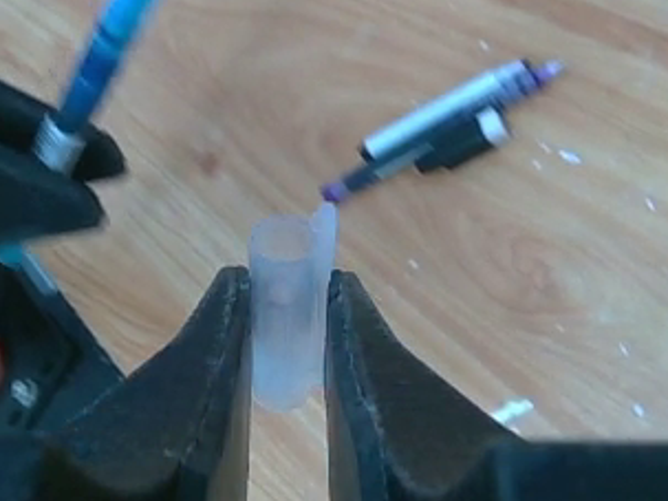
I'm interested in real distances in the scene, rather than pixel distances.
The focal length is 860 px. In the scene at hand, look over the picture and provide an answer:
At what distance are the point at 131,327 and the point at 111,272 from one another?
3.9cm

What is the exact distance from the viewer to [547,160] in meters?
0.35

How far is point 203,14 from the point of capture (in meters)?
0.49

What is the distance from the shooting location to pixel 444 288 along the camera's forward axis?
0.36 m

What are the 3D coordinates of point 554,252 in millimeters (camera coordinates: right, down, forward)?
(85, 0, 337)

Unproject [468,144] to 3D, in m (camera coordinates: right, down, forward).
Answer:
(0.056, -0.045, 0.358)

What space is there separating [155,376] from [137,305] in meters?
0.37

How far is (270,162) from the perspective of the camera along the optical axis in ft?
1.42

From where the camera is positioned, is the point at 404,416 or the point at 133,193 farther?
the point at 133,193

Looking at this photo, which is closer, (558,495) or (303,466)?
(558,495)

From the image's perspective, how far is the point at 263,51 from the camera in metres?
0.46

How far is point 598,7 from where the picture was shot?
0.35 meters

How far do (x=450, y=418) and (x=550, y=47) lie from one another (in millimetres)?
303

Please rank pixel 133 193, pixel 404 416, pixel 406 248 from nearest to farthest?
pixel 404 416
pixel 406 248
pixel 133 193

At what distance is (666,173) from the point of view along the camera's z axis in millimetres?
320

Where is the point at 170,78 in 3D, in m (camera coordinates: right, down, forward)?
(-0.097, -0.102, 0.496)

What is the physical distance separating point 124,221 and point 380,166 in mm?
173

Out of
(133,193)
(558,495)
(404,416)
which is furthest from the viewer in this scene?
(133,193)

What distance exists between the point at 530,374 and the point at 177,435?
0.875ft

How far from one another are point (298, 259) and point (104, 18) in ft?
0.27

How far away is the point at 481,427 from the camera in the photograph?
0.09 m

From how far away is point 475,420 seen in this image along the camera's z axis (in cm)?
8.7

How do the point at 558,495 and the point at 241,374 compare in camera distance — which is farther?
the point at 241,374
